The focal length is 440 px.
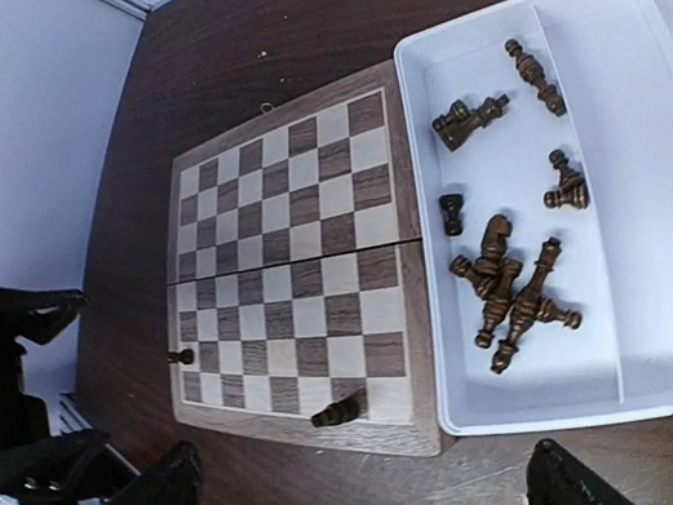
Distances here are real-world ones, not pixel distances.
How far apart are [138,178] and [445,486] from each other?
524 millimetres

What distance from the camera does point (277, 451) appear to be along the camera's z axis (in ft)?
1.19

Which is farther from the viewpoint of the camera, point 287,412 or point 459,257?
point 287,412

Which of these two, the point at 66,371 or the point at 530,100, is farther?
the point at 66,371

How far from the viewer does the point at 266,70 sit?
17.00 inches

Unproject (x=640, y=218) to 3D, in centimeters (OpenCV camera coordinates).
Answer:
(18.3, -1.9, 21.9)

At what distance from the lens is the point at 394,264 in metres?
0.29

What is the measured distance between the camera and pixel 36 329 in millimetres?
255

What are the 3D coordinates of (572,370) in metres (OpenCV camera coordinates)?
(0.142, 0.073, 0.233)

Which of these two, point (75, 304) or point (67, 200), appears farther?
point (67, 200)

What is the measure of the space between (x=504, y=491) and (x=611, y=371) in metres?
0.11

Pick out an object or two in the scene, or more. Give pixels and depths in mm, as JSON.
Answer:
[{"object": "board", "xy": [289, 255], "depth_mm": 345}, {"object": "white tray", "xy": [663, 227], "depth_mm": 210}]

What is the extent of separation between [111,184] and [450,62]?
1.762 ft

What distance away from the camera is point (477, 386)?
266mm

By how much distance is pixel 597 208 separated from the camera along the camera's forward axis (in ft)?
0.77

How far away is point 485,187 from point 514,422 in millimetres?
152

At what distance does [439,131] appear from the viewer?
11.44 inches

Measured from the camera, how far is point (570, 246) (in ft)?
0.80
